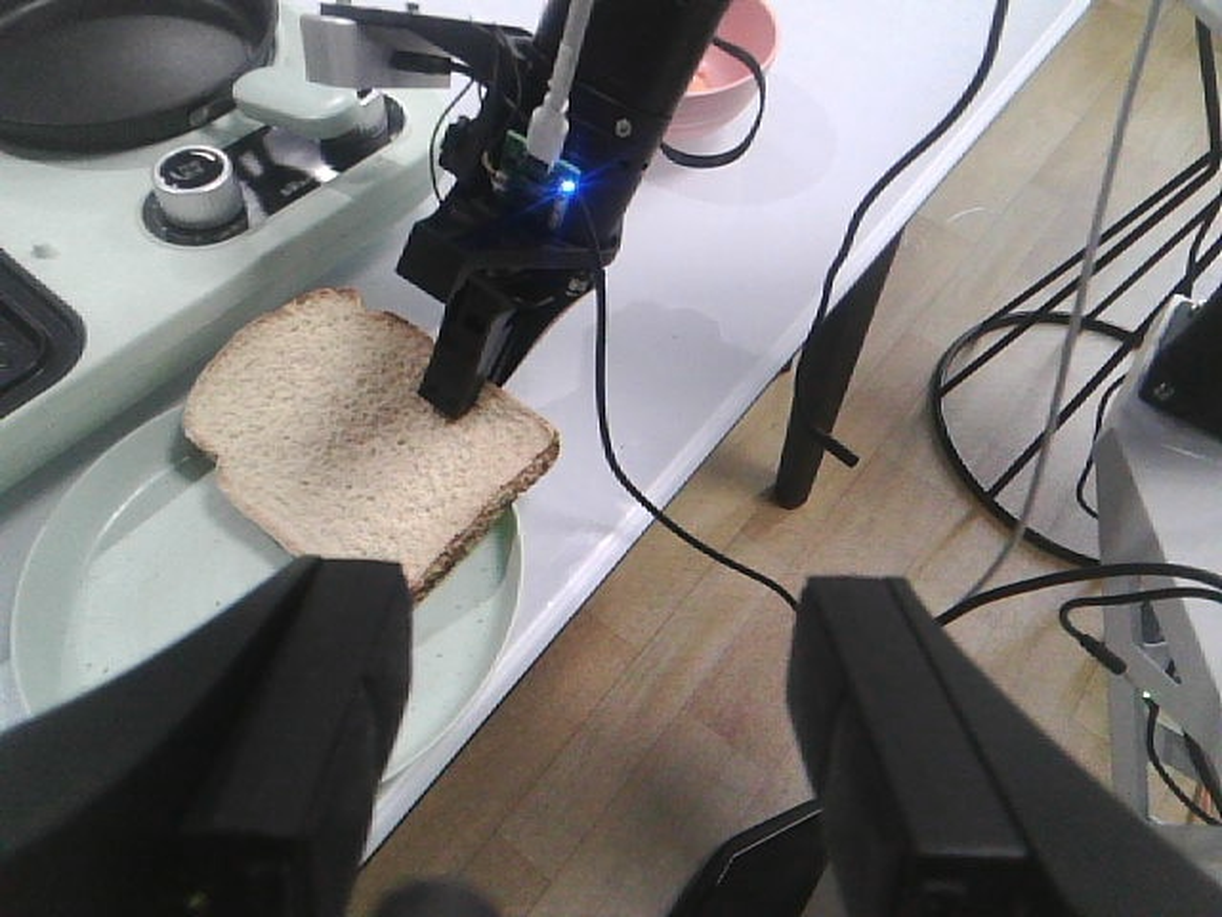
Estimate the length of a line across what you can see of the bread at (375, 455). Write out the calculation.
True size ~ 13.8 cm
Edge pixels: (225, 347), (484, 534)
Apparent size = sqrt((484 - 225)**2 + (534 - 347)**2) = 319 px
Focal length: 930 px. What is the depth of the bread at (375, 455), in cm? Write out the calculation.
Distance from the camera = focal length * true size / apparent size = 930 * 13.8 / 319 = 40.2 cm
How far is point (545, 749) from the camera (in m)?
1.118
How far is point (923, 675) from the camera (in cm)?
9.2
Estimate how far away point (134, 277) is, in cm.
38.7
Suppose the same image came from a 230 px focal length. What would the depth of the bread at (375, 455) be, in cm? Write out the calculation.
Distance from the camera = focal length * true size / apparent size = 230 * 13.8 / 319 = 9.9 cm
